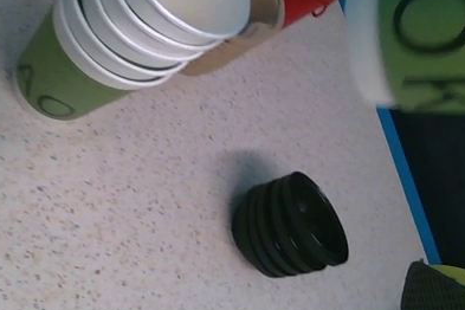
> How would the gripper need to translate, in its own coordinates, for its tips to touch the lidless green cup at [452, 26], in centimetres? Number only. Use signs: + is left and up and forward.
(-9.1, +3.0, +8.7)
